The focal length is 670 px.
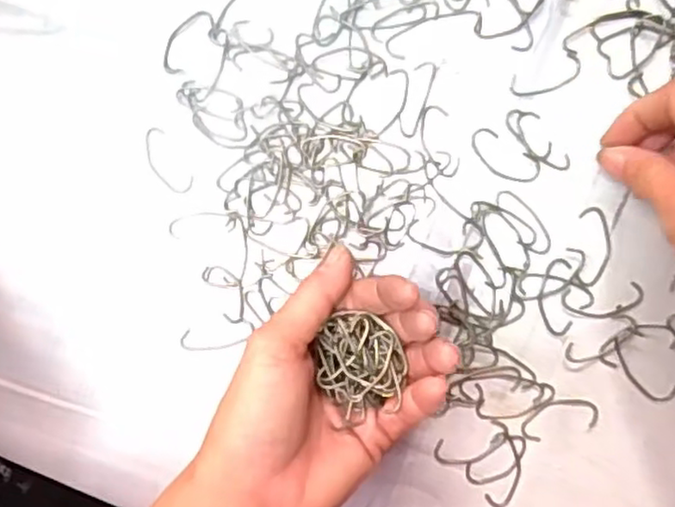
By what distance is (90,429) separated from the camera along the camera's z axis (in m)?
0.363

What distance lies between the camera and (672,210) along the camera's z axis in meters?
0.272

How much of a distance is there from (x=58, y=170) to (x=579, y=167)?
27.2cm

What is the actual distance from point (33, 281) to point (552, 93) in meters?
0.292

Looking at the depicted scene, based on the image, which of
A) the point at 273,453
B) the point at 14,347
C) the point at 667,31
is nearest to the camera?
the point at 273,453

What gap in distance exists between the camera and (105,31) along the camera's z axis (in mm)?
351

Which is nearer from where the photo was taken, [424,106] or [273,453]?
[273,453]

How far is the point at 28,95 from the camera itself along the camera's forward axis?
0.352 metres

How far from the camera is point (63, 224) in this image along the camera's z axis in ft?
1.171

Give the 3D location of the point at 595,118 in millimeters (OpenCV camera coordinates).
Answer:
(127, -67, 333)

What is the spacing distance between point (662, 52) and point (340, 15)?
15.9 centimetres

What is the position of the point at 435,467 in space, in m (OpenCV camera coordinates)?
(0.049, 0.108, 0.343)

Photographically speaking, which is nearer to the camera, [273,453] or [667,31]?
[273,453]

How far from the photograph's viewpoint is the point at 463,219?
33.9cm

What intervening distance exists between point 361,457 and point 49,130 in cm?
23.7

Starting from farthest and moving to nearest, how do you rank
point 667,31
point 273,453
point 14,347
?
point 14,347
point 667,31
point 273,453

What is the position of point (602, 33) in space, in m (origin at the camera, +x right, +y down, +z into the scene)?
(0.131, -0.109, 0.332)

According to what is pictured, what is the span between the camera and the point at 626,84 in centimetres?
33.1

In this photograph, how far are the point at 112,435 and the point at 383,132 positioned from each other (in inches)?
8.63

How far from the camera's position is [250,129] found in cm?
34.6

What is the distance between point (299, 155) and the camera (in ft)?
1.136

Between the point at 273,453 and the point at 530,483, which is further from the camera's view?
the point at 530,483

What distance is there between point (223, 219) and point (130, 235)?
2.09 inches
